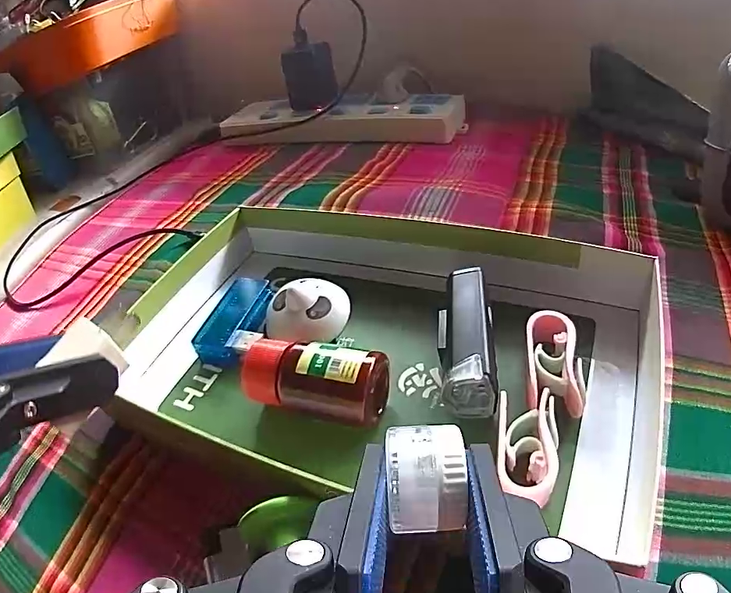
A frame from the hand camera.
Would you say the spot at pixel (504, 241) sits under 6.3 in away from the camera? True or false?
False
How far into the scene is the spot at pixel (706, 439), counting from the camera? Tell me briefly.
Somewhere near 6.3 in.
What's the straight distance from the spot at pixel (665, 390) over to the spot at pixel (254, 90)? Tell me briefly.
Straight line: 23.1 in.
Give me the range from the camera to the spot at pixel (665, 390). Tell me briefly.
Around 7.2 in.
In terms of distance from the camera, does the spot at pixel (254, 90) exceed the spot at pixel (324, 215)? True or false?
True
Tell me which of the spot at pixel (278, 523) and the spot at pixel (544, 55) is more distant from the lens. Tell me briefly.
The spot at pixel (544, 55) is the farther one.
